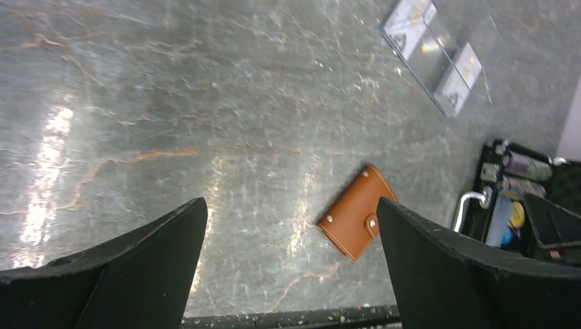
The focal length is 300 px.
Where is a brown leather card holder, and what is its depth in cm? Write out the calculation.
Position in the image: (347, 224)
Edges: (335, 243), (386, 182)
Size in the image = sqrt((386 - 335)^2 + (243 - 182)^2) = 80 px
Real size ≈ 10.5 cm
Distance = focal length * real size / size in the image = 300 * 10.5 / 80 = 39.4 cm
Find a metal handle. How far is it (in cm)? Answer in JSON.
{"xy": [483, 197], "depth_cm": 50.9}
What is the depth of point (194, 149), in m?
0.27
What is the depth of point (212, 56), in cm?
26.7
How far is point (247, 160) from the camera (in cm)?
30.2
